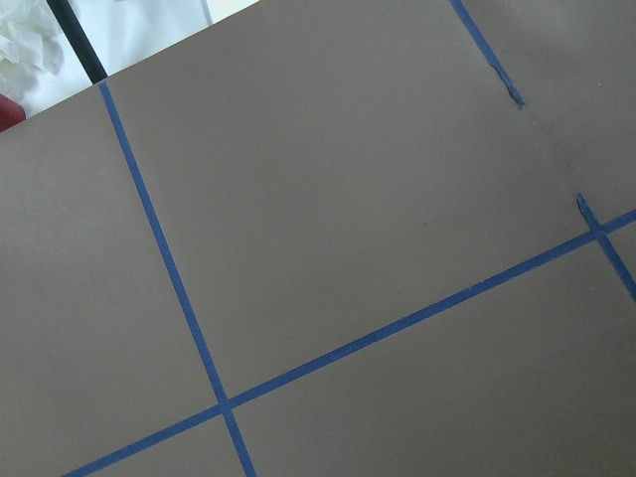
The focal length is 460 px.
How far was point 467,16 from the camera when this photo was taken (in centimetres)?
50.2

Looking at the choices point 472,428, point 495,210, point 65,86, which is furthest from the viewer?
point 65,86

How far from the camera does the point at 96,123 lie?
21.30 inches

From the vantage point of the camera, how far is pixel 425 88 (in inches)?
19.41

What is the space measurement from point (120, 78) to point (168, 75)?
2.36 inches

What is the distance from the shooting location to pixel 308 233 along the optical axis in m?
0.483

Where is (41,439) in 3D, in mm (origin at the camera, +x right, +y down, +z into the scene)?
(-290, 208, 481)

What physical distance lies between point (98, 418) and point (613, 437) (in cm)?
49.5

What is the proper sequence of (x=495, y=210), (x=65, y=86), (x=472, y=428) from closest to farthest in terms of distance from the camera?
1. (x=472, y=428)
2. (x=495, y=210)
3. (x=65, y=86)

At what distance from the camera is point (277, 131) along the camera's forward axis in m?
0.508

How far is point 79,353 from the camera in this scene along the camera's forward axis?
0.493 m

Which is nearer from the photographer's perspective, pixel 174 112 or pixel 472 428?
pixel 472 428

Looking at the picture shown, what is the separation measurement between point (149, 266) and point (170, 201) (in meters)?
0.075

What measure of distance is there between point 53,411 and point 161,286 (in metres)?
0.173

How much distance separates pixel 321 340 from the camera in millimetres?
461

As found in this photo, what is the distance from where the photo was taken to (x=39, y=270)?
517 millimetres

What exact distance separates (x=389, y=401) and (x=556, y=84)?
1.190 ft

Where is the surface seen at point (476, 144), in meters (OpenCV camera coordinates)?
(0.162, -0.099, 0.475)

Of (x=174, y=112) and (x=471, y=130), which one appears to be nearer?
(x=471, y=130)

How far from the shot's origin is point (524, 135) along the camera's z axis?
0.470 m

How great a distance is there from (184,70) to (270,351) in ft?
1.102

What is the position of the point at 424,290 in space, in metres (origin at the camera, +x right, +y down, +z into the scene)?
(0.105, 0.049, 0.456)

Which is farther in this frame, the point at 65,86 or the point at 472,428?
the point at 65,86
